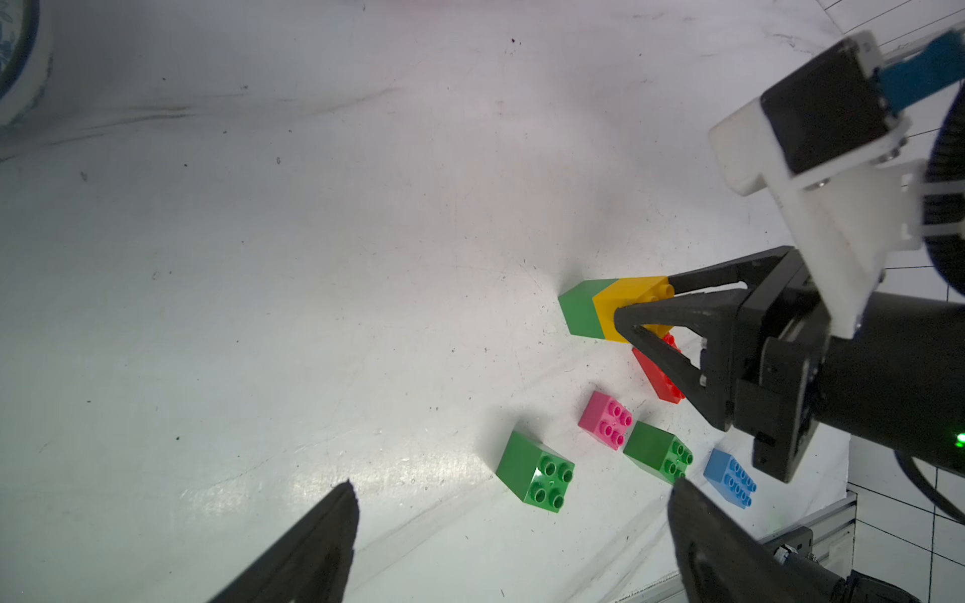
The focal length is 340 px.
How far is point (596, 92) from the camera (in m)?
0.284
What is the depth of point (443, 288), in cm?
22.2
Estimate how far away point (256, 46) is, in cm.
17.1
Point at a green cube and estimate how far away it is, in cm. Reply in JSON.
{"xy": [534, 470], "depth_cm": 21.5}
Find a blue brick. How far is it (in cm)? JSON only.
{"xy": [725, 474], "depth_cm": 35.6}
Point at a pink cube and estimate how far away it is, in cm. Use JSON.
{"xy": [608, 419], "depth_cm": 27.1}
